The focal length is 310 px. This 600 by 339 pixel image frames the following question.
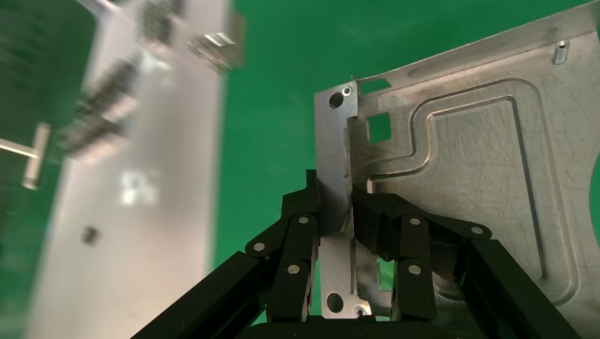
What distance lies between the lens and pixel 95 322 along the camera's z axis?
1.065 ft
